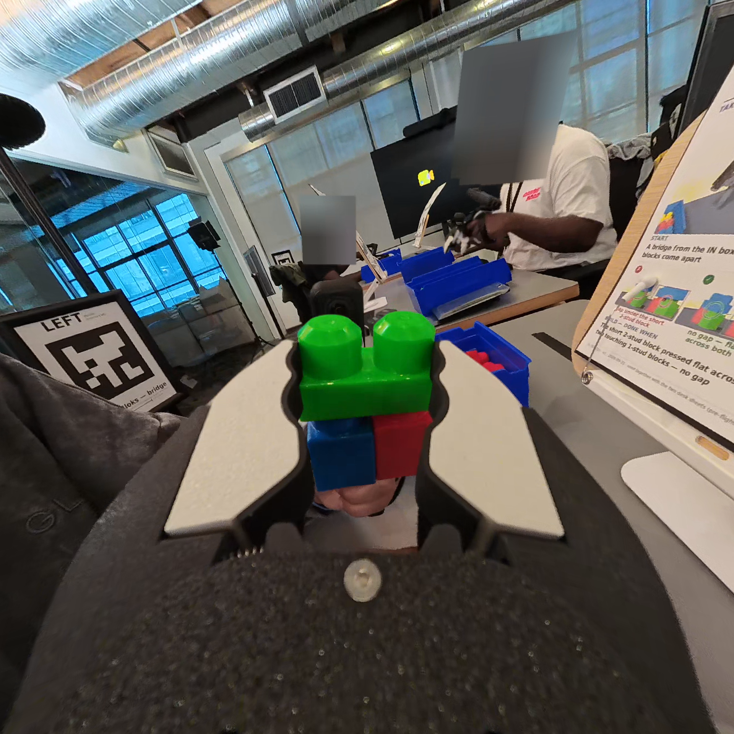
Q1. Not the pixel distance, the real one: how far is the surface at (4, 379) from the surface at (502, 27)?
A: 5.66 m
B: 11.75 m
A1. A: 5.66 m

Q2. In this picture, how far from the camera is the surface at (4, 379)?
A: 0.35 m
B: 0.57 m
A2. A: 0.35 m

Q3. depth from camera for the surface at (640, 573)
A: 0.08 m
B: 0.05 m
A3. B: 0.05 m

